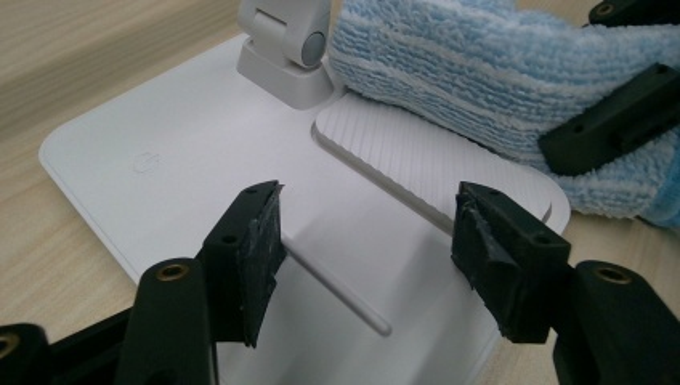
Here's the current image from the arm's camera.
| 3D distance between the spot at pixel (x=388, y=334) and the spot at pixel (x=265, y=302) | 4cm |
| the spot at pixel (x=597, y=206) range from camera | 13cm |
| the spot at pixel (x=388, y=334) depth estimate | 10cm |
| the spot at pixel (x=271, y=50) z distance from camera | 14cm |
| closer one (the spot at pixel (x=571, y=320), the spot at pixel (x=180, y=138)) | The spot at pixel (x=571, y=320) |
